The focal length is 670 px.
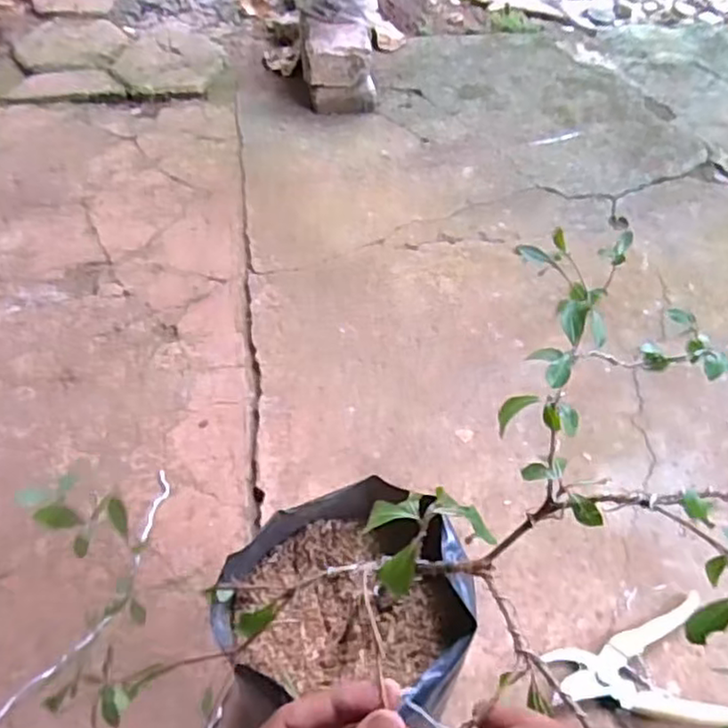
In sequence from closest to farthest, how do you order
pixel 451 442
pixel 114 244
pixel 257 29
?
pixel 451 442 → pixel 114 244 → pixel 257 29

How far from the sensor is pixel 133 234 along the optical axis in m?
0.910

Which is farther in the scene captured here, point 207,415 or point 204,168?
point 204,168

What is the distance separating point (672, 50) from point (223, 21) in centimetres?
91.8

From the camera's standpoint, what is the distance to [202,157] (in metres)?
1.044

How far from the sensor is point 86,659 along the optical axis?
0.543 metres

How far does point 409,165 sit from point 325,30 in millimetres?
300

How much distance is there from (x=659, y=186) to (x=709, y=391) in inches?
15.91

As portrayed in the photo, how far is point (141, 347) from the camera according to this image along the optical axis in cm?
77.9

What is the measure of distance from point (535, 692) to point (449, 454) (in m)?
0.443

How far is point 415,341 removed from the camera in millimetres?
790

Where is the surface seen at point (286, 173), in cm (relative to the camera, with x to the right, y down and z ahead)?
(-11.7, -28.6, 101.5)

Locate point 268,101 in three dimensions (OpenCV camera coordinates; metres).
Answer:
(-0.166, -0.455, 1.171)

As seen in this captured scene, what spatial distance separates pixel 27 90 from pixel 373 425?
36.48 inches

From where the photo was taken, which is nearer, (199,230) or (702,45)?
(199,230)

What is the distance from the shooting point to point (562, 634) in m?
0.572

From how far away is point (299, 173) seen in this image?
1.019 metres

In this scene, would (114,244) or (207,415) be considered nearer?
(207,415)

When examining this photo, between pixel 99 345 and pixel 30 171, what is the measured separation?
0.390 metres

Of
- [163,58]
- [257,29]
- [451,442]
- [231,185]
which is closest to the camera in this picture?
[451,442]

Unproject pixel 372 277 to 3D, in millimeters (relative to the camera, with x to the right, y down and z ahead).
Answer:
(11, -110, 856)

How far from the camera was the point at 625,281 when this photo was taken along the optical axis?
87.1 cm

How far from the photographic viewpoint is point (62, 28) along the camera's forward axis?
1.315 meters
